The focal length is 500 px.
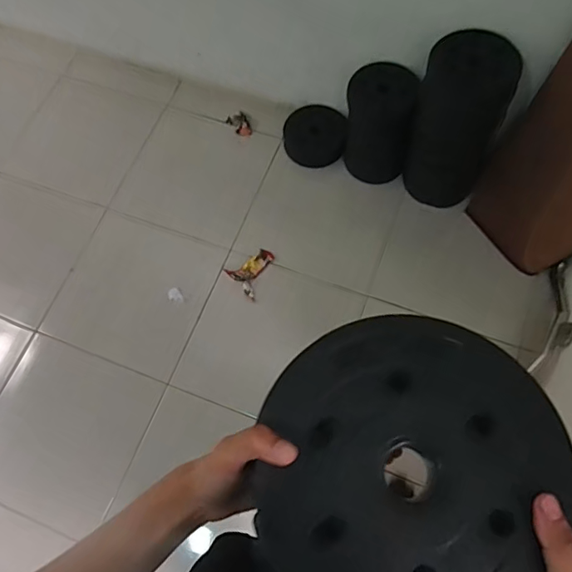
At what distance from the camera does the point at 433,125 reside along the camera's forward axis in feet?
4.093

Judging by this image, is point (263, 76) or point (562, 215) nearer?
point (562, 215)

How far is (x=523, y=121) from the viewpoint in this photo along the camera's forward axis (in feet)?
3.824

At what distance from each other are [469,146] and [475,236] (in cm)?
24.2

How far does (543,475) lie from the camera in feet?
0.882

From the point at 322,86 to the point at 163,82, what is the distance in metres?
0.537

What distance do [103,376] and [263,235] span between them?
0.600 meters

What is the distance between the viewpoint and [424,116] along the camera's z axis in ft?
4.051

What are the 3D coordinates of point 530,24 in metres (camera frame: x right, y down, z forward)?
(0.518, -0.553, 1.056)

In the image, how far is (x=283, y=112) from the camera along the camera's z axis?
1.503 m

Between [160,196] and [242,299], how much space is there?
42.8 centimetres

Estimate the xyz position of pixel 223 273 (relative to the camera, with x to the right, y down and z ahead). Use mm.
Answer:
(-172, -33, 1372)

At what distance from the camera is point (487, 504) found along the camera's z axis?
0.267 m

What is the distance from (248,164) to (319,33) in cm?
41.2

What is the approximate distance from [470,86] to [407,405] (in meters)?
1.077

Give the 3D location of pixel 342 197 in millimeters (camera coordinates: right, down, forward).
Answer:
(159, -252, 1419)

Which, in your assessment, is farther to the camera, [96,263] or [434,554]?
[96,263]

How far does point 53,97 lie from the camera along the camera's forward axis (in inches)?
65.20

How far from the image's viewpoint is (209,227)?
1.459m

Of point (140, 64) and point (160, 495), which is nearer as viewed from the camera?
point (160, 495)

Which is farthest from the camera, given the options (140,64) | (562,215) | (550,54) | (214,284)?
(140,64)

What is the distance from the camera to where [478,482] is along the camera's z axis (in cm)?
27.1

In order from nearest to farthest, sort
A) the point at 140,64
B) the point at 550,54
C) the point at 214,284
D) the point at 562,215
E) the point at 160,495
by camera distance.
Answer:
the point at 160,495, the point at 550,54, the point at 562,215, the point at 214,284, the point at 140,64
